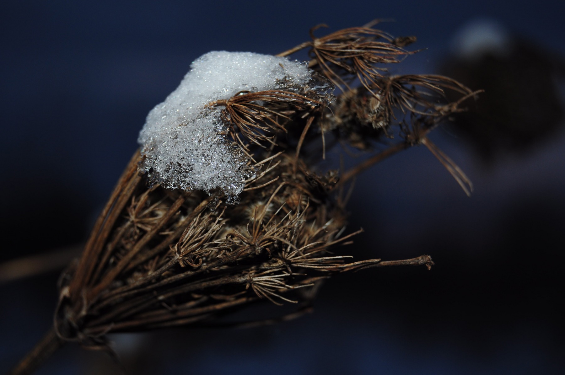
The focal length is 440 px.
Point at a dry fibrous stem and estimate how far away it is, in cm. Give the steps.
Pixel: (356, 54)
Endpoints: (281, 54), (416, 50)
Size in the image = sqrt((416 - 281)**2 + (54 - 50)**2) = 135 px
True size ~ 1.6 cm
Distance = focal length * true size / size in the image = 440 * 1.6 / 135 = 5.2 cm
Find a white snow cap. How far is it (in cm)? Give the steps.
Pixel: (200, 127)
Endpoints: (159, 183), (262, 56)
Size in the image = sqrt((262 - 159)**2 + (183 - 56)**2) = 164 px
True size ~ 1.9 cm
Distance = focal length * true size / size in the image = 440 * 1.9 / 164 = 5.1 cm
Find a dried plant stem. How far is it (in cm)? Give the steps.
Pixel: (373, 161)
Endpoints: (339, 179), (407, 142)
Size in the image = sqrt((407 - 339)**2 + (179 - 142)**2) = 77 px
True size ~ 1.1 cm
Distance = focal length * true size / size in the image = 440 * 1.1 / 77 = 6.3 cm
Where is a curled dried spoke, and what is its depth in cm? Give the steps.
Pixel: (261, 115)
Endpoints: (225, 122), (322, 102)
Size in the image = sqrt((322 - 225)**2 + (122 - 102)**2) = 99 px
True size ~ 1.1 cm
Distance = focal length * true size / size in the image = 440 * 1.1 / 99 = 4.9 cm
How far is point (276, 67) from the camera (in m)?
0.051
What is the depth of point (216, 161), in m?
0.048
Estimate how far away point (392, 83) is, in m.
0.053
